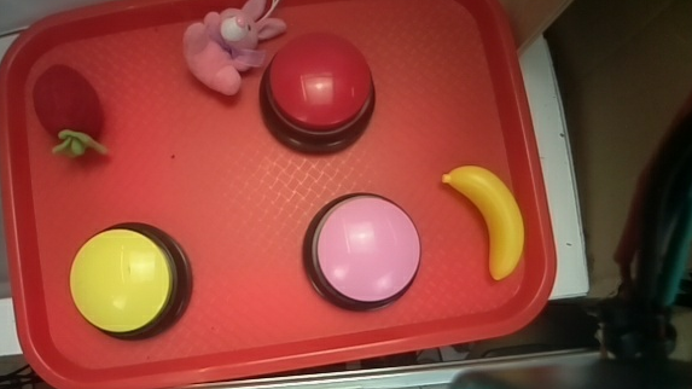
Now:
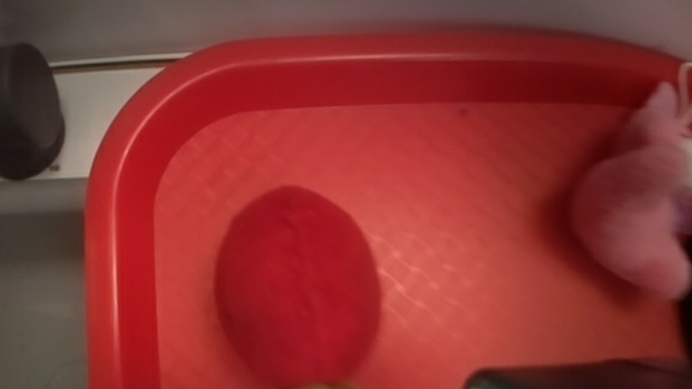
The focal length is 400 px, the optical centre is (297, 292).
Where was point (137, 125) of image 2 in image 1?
[14, 55]
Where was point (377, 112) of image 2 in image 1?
[116, 37]
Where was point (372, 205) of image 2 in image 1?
[113, 76]
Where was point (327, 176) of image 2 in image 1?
[95, 67]
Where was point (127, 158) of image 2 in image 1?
[10, 68]
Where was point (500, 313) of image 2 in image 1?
[166, 114]
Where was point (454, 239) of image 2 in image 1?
[147, 86]
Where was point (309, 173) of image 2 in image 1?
[87, 66]
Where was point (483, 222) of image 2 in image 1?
[160, 77]
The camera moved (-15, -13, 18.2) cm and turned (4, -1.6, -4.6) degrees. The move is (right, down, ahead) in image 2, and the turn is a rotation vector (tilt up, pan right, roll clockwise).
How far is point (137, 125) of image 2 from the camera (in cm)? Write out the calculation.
Same point in image 1: (14, 55)
Lens distortion: too large to triangulate
Depth ≈ 12.9 cm
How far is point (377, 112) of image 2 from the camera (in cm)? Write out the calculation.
Same point in image 1: (116, 37)
Lens distortion: too large to triangulate
Depth ≈ 14.1 cm
